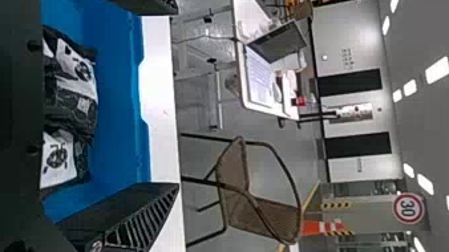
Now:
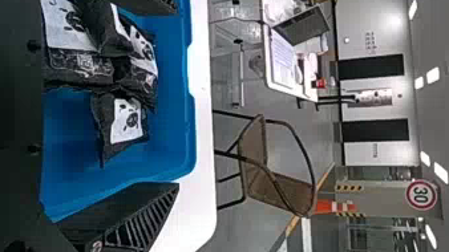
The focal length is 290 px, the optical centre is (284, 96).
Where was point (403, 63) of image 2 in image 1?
[380, 77]
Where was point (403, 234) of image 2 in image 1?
[392, 249]
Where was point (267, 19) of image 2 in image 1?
[241, 36]
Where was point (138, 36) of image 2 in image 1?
[69, 52]
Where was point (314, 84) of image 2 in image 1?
[294, 101]
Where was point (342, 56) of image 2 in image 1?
[321, 73]
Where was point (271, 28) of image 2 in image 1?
[246, 45]
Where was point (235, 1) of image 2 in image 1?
[207, 20]
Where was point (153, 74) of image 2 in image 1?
[89, 99]
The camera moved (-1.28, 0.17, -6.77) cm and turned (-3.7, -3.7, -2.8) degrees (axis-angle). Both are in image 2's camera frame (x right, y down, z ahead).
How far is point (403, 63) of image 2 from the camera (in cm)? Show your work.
In image 1: (380, 77)
Lens distortion: small
With the camera's turn undone = (380, 77) rotated by (3.7, 3.7, 2.8) degrees = (403, 63)
Disparity in x = 403 - 403 = 0 px, too small to triangulate
Depth by eye ≈ 852.9 cm
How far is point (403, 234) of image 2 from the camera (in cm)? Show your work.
In image 1: (392, 249)
Lens distortion: small
With the camera's turn undone = (392, 249) rotated by (3.7, 3.7, 2.8) degrees = (403, 235)
Disparity in y = 235 - 234 = 1 px, too small to triangulate
Depth by eye ≈ 898.4 cm
